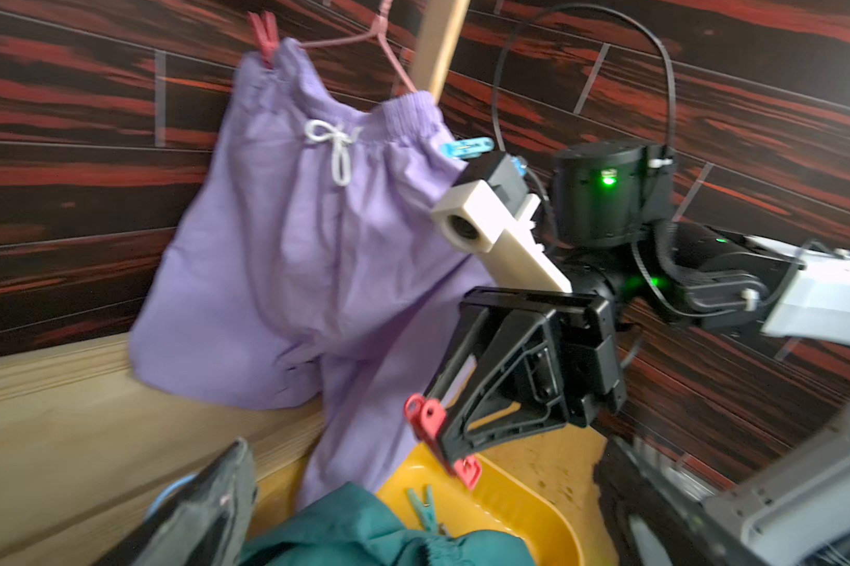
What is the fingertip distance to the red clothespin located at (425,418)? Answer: 73 millimeters.
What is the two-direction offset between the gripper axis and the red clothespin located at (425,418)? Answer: Right: 3 millimeters; down: 50 millimeters.
